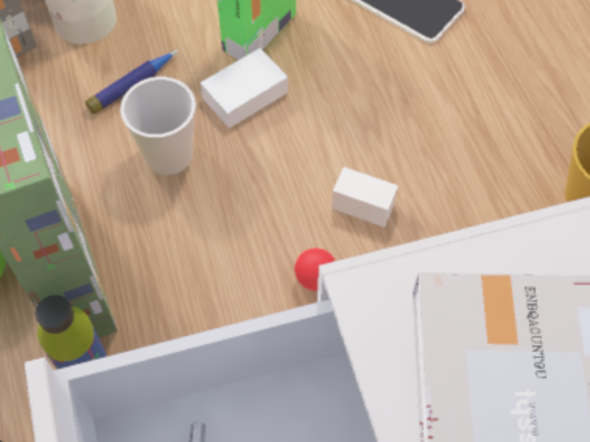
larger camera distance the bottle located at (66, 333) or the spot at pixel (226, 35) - the spot at pixel (226, 35)
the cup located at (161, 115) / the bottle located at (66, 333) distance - 0.302 m
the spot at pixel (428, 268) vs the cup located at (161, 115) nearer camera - the spot at pixel (428, 268)
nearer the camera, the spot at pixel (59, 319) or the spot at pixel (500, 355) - the spot at pixel (500, 355)
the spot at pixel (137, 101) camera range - 0.927 m
